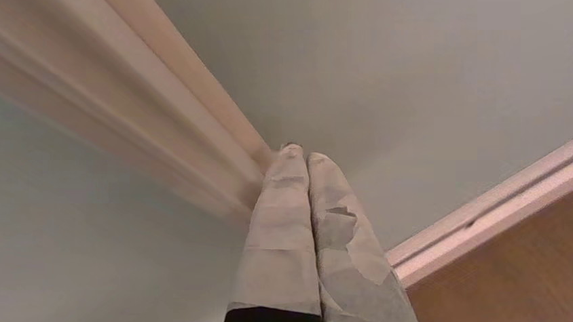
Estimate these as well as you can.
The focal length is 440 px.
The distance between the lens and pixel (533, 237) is 0.753 m.
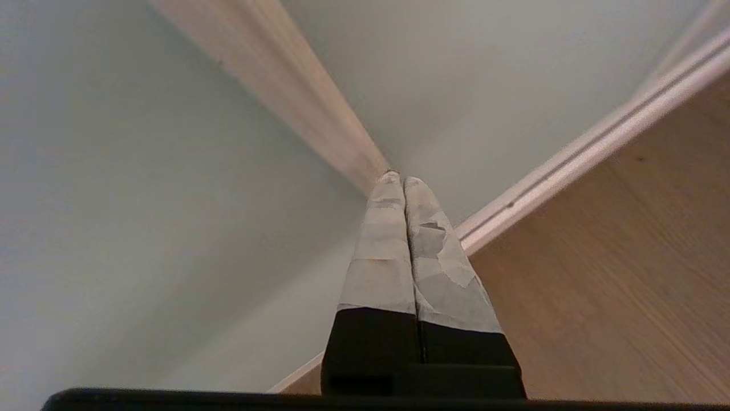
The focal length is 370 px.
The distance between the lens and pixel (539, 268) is 0.806 m.
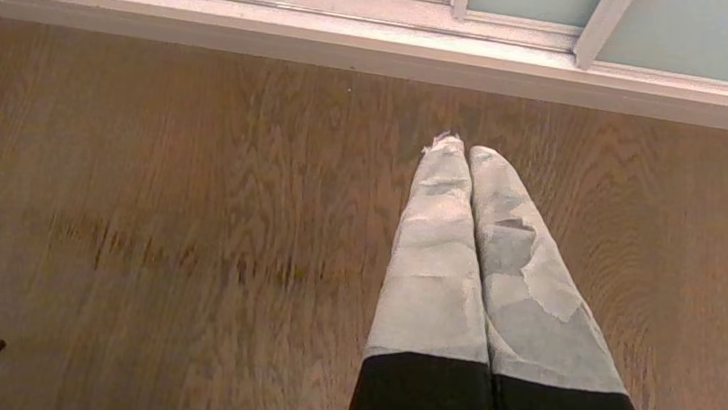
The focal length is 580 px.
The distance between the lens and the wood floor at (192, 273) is 0.730 m.
